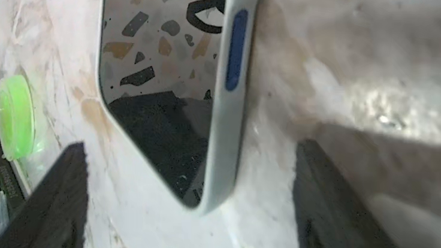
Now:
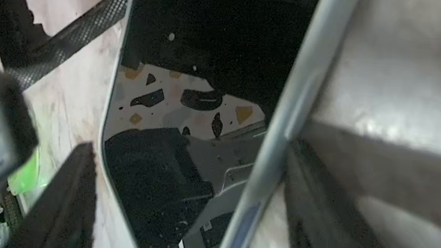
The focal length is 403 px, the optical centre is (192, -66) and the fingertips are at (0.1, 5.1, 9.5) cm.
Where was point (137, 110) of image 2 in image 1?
[128, 40]
